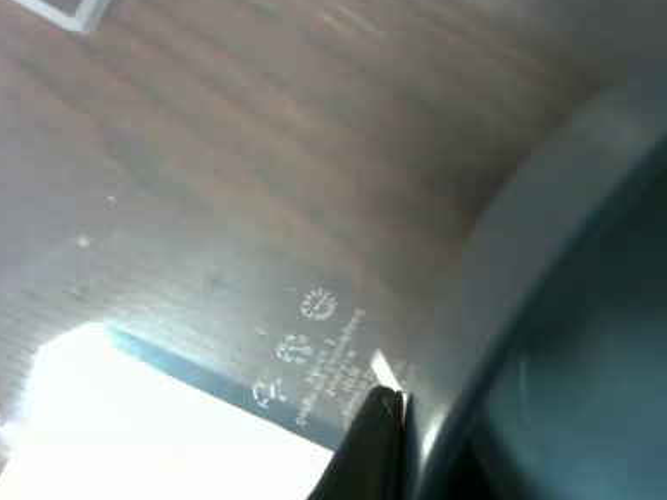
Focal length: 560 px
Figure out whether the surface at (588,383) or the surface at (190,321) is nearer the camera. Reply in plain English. the surface at (588,383)
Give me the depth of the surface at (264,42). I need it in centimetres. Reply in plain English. Depth: 16.6 centimetres.
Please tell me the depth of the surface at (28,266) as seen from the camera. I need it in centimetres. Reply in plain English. It's about 17.3 centimetres away.
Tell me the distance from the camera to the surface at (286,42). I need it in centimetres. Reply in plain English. About 16.5 centimetres.
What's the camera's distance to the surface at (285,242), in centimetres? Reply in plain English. I'd say 16.8 centimetres.
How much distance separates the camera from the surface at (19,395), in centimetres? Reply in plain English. The camera is 17.5 centimetres from the surface at (19,395).
